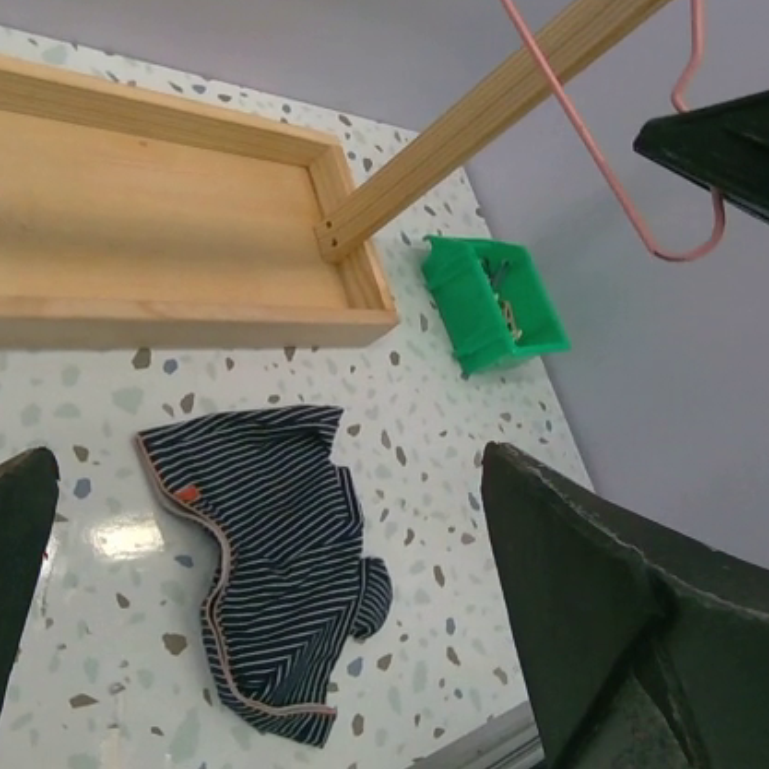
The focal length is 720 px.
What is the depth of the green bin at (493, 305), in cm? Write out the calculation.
Real size ≈ 15.0 cm
Opposite edges: (468, 239), (517, 362)
Size in pixels = sqrt((517 - 468)^2 + (362 - 239)^2) = 132 px
Distance = focal length * real size / size in pixels = 720 * 15.0 / 132 = 81.8 cm
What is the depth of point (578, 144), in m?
0.927
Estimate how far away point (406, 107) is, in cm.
96.1
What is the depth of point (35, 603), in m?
0.466
